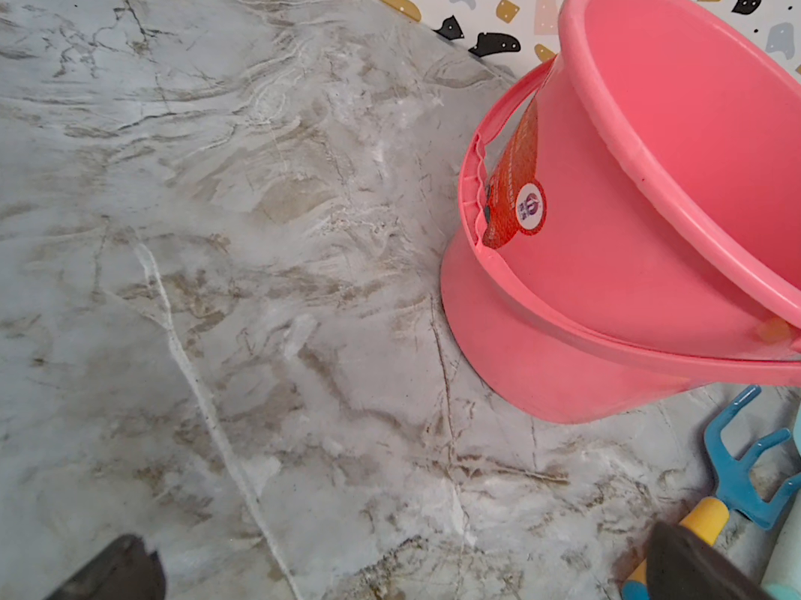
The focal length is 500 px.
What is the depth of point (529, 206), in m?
0.233
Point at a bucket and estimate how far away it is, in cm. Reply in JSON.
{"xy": [685, 240], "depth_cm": 17.8}
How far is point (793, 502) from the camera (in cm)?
37.3
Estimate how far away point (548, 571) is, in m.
0.277
